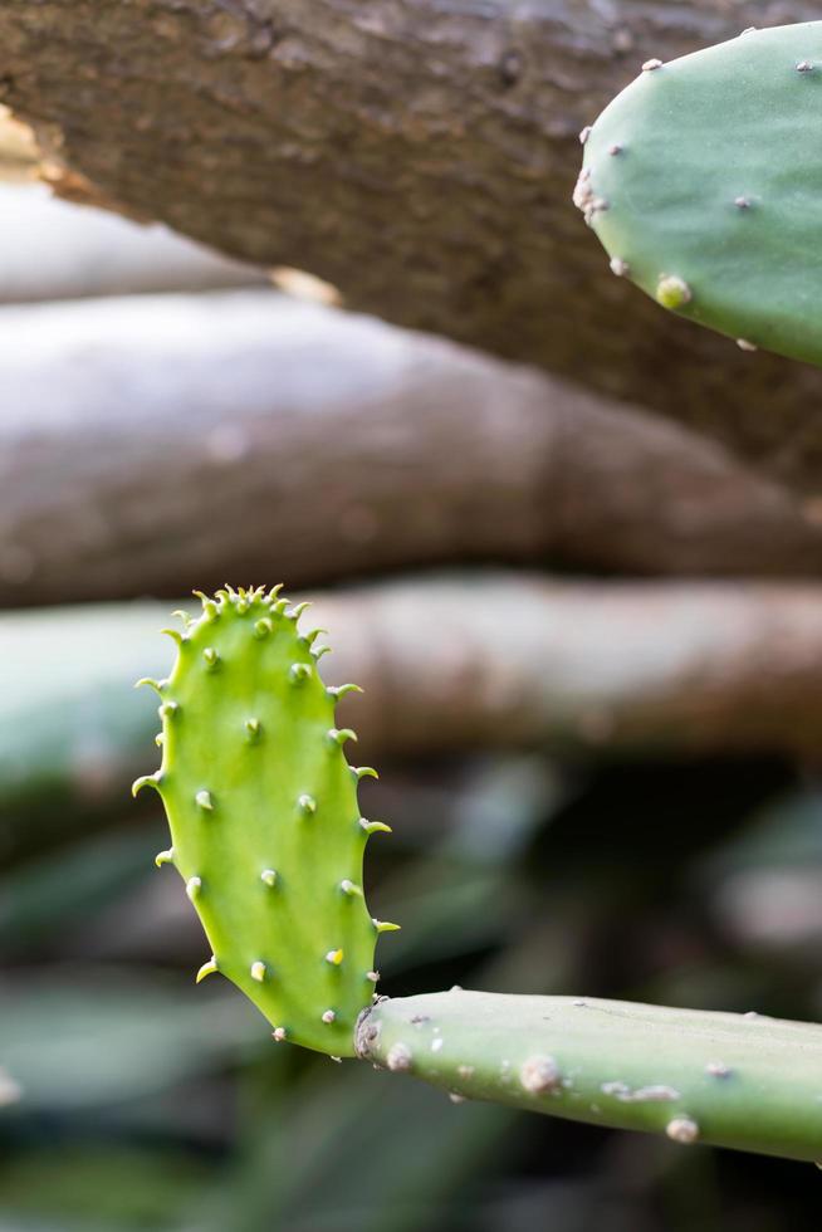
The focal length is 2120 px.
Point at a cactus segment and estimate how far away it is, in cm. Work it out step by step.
Pixel: (267, 820)
Endpoints: (221, 594), (319, 1050)
Size in the image = sqrt((319 - 221)^2 + (1050 - 594)^2) = 466 px
Actual size: about 9.0 cm
Distance = focal length * actual size / size in the image = 2120 * 9.0 / 466 = 40.9 cm
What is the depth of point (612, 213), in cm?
39.3
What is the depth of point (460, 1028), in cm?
38.1
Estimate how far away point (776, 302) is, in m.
0.397
